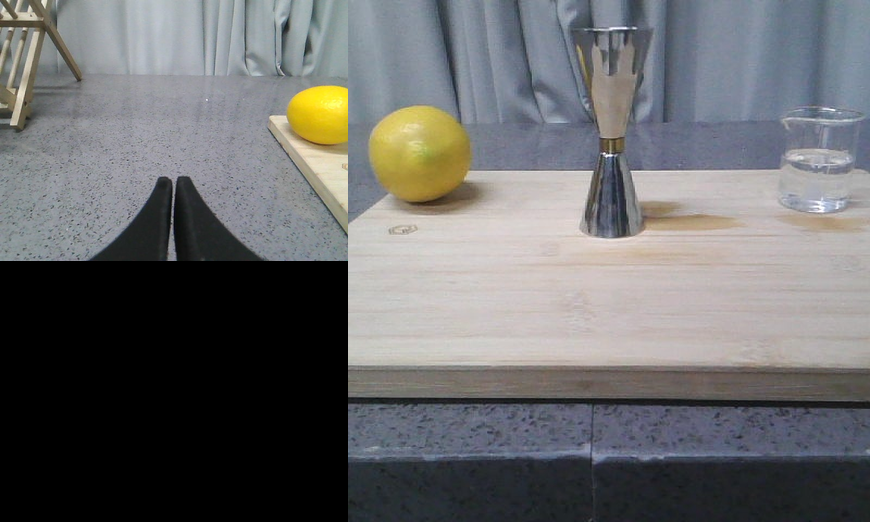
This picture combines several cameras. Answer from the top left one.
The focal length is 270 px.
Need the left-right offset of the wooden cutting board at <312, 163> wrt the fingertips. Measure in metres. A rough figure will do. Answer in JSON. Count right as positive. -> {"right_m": 0.14}
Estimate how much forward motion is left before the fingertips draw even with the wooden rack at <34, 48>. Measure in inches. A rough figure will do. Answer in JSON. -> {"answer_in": 13}
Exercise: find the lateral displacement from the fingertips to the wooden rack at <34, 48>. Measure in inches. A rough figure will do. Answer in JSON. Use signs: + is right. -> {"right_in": -8}
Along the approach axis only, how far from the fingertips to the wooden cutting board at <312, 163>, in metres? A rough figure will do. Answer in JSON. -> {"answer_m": 0.14}
